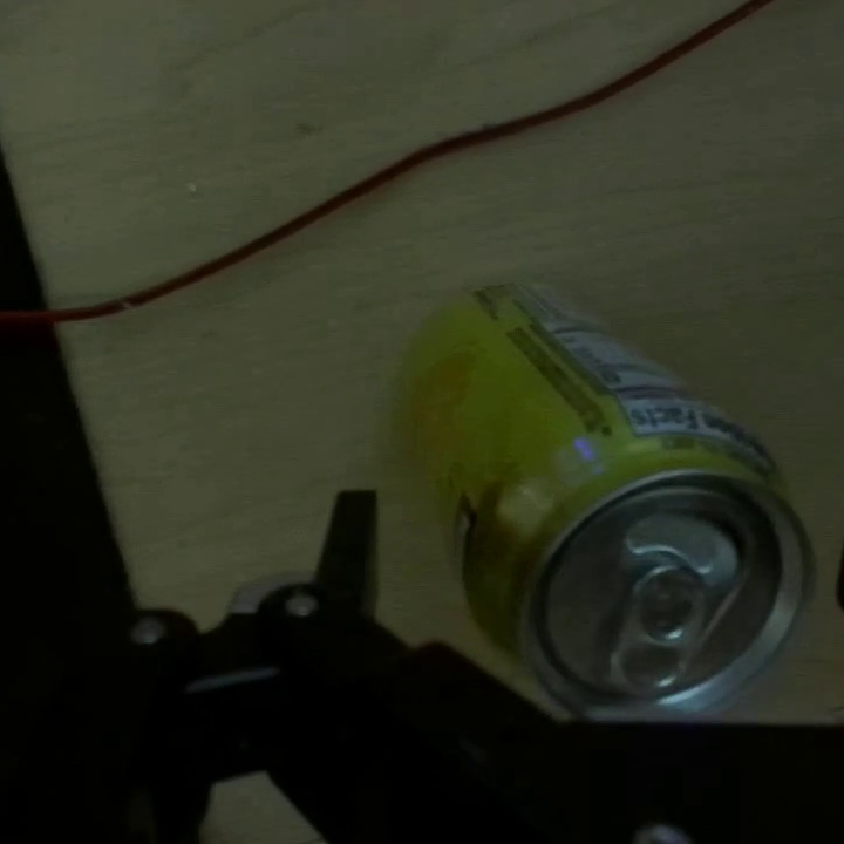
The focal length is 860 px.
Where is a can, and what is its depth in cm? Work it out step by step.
Location: (517, 435)
Edges: (476, 624), (691, 392)
Size in pixels = sqrt((691 - 476)**2 + (624 - 392)**2) = 316 px
True size ~ 5.9 cm
Distance from the camera = focal length * true size / size in pixels = 860 * 5.9 / 316 = 16.1 cm
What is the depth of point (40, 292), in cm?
23.4
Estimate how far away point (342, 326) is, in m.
0.25
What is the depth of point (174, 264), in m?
0.24
